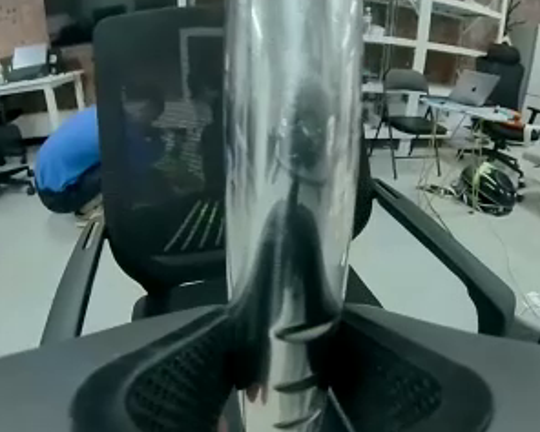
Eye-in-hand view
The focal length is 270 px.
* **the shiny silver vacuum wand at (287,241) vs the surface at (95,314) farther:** the surface at (95,314)
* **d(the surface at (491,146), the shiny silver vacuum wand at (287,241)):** 3.3 m
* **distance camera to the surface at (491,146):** 2.4 m
